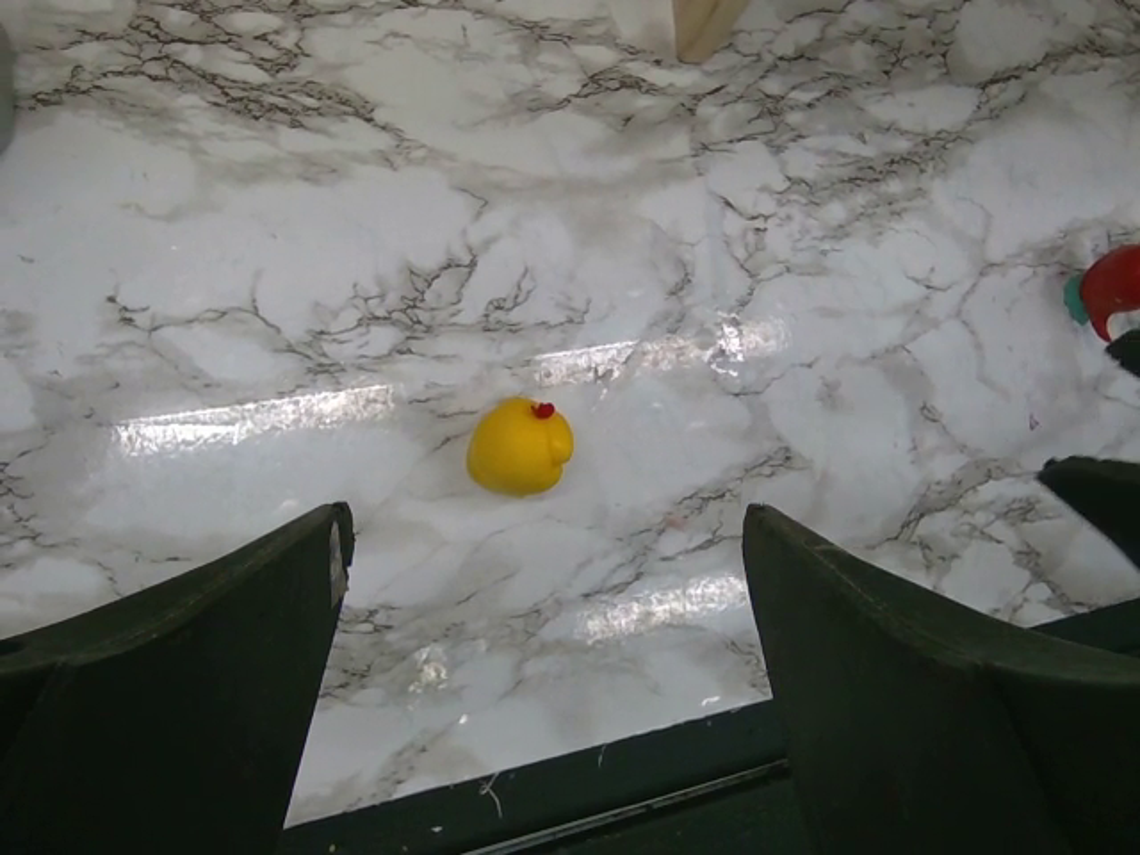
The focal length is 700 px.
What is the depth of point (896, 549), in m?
0.358
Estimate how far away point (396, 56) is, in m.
0.312
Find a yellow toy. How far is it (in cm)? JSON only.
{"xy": [521, 446], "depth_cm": 25.9}
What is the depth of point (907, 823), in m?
0.077
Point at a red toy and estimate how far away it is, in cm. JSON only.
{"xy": [1107, 293], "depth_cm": 37.0}
